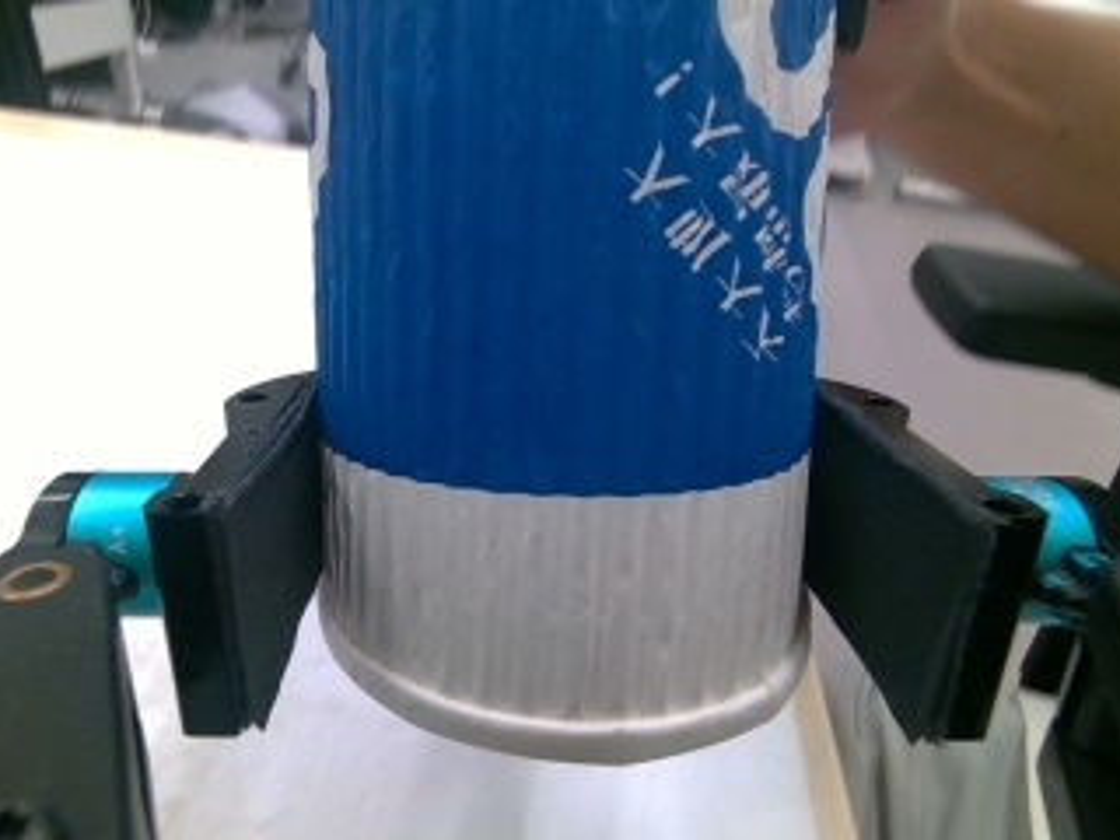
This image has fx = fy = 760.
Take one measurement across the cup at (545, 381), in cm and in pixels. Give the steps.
Actual span ≈ 5.5 cm
Edge pixels: (320, 381), (813, 381)
Span in pixels = 813 − 320 = 493 px
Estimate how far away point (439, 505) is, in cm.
7.8
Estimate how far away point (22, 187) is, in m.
0.456
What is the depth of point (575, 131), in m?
0.067
